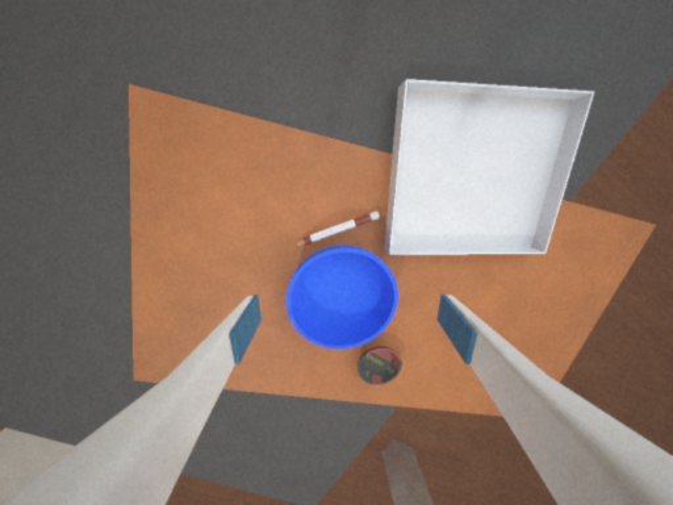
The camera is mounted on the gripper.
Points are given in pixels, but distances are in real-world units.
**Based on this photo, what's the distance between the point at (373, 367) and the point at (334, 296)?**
11 centimetres

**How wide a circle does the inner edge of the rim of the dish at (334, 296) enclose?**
10 centimetres

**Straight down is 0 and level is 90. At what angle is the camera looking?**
18°

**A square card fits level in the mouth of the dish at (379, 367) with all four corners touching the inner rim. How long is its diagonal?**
5 centimetres

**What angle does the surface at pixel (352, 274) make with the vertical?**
90°

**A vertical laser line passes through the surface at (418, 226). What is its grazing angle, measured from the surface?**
90°

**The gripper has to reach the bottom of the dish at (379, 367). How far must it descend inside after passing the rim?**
1 centimetre

